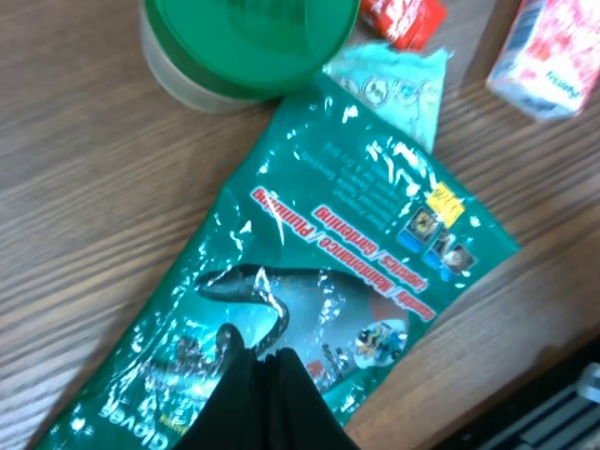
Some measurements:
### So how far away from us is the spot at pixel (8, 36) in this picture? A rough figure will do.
Approximately 16cm.

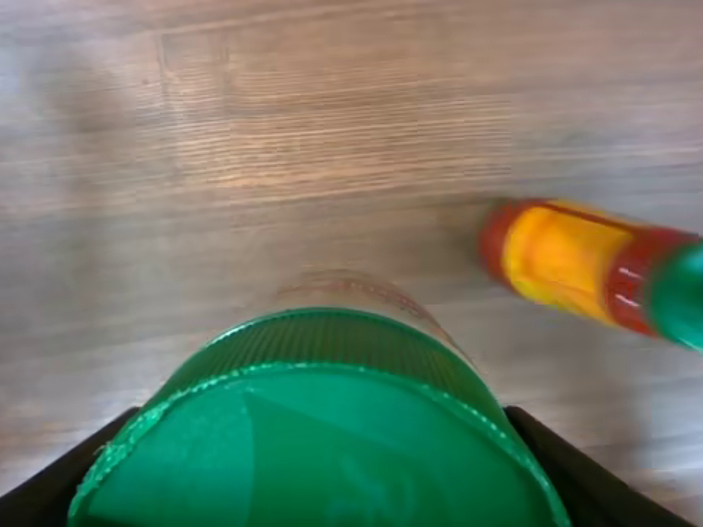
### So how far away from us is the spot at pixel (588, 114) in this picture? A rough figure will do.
Approximately 32cm.

